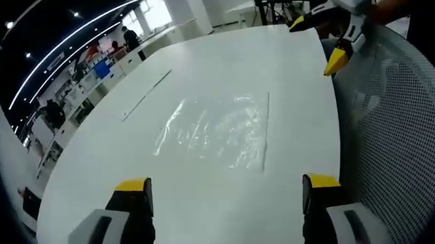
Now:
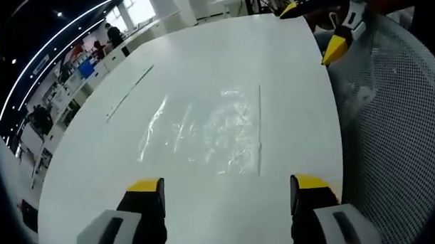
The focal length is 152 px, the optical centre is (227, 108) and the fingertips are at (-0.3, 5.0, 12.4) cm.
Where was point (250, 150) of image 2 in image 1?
[256, 149]
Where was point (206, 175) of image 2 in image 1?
[216, 171]
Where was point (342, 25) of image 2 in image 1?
[342, 38]
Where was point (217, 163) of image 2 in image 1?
[227, 159]
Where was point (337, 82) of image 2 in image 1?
[339, 91]
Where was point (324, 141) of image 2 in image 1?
[324, 144]
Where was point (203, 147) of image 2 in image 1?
[214, 146]
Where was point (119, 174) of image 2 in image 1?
[131, 169]
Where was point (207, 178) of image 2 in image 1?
[217, 175]
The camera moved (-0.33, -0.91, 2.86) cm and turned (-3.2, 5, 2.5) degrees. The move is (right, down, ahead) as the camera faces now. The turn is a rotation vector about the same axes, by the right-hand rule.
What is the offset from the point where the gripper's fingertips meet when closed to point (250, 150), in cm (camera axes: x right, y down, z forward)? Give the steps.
In image 1: (256, 149)
Lens distortion: small
Corrected for the turn = (256, 149) rotated by (3.2, -5, -2.5) degrees = (244, 139)
Disparity in y = 139 − 150 = -11 px
Pixels from centre = 139 − 108 = 31 px
Depth = (focal length × move down − pixels from centre × move ahead) / disparity = (152 × (-0.91) − 31 × 2.86) / (-11) = (-138.32 − 88.66) / (-11) = -226.98 / (-11) = 20.6 cm
Right of the camera ≈ 3.2 cm
Down from the camera ≈ 5.9 cm
Offset = (right, down, depth) − fingertips = (3.2, 5.9, 20.6) − (-0.3, 5.0, 12.4) = (3.5, 0.9, 8.2) cm
Between the fingers? no
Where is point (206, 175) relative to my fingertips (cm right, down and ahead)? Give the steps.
In image 1: (216, 171)
Lens distortion: too large to triangulate
Estimated depth ≈ 19.1 cm
Right of the camera ≈ -2.9 cm
Down from the camera ≈ 9.0 cm
Offset = (right, down, depth) − fingertips = (-2.9, 9.0, 19.1) − (-0.3, 5.0, 12.4) = (-2.6, 4.0, 6.7) cm
Between the fingers? no
